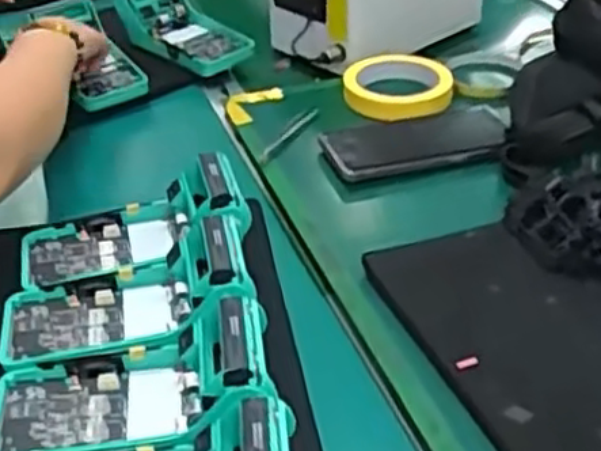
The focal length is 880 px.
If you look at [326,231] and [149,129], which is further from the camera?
[149,129]

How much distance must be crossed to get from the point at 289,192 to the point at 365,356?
0.710 feet

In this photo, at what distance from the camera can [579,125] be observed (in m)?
0.744

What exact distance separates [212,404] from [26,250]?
0.263 metres

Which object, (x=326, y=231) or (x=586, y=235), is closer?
(x=586, y=235)

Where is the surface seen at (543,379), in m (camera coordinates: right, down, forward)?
(0.143, 0.090, 0.558)

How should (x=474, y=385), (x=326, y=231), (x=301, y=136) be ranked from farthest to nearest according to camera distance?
(x=301, y=136) > (x=326, y=231) > (x=474, y=385)

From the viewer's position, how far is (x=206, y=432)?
0.492m

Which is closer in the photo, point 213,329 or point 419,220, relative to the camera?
point 213,329

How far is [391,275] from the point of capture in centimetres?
63.5

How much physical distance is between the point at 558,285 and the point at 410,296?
0.333 feet

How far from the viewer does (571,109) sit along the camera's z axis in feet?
2.447

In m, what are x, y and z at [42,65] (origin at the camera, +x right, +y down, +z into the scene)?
(-0.219, -0.135, 0.726)

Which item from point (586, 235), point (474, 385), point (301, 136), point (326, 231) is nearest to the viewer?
point (474, 385)

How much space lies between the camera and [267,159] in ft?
2.574

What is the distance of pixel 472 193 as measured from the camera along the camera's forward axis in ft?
2.493

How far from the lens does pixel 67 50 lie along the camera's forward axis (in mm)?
773

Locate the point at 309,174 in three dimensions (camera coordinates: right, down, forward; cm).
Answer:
(0.7, -4.5, 78.2)

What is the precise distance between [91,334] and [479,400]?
25.4 centimetres

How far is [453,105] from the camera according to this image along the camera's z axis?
867 mm

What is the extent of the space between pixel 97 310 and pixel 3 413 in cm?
10.0

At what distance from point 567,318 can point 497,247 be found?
7.5 cm

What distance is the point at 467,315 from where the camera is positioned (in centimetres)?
59.7
